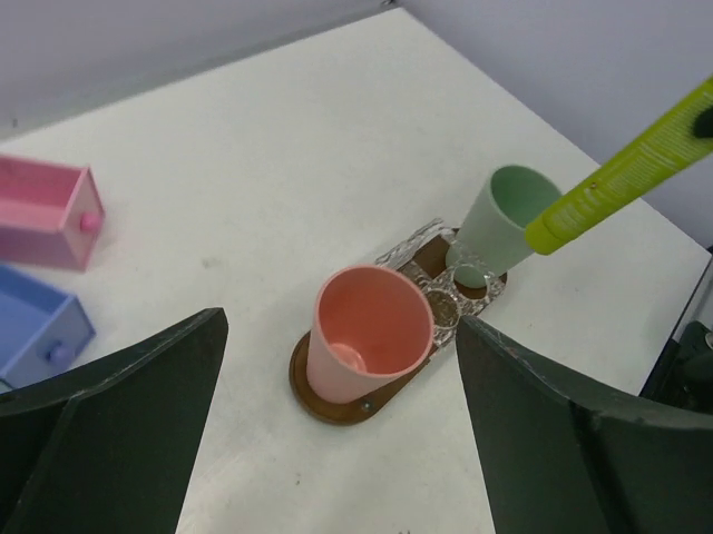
Test item: indicate whether the cup at column 372, row 328 is located left or right of the gripper.
A) right
B) left
=> A) right
Along the approach vector, what's the offset from the TCP to the purple-blue box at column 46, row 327?
A) 3.0 cm
B) 5.1 cm
C) 1.8 cm
D) 8.7 cm
=> D) 8.7 cm
gripper has to go left to reach the purple-blue box?
A) No
B) Yes
=> B) Yes
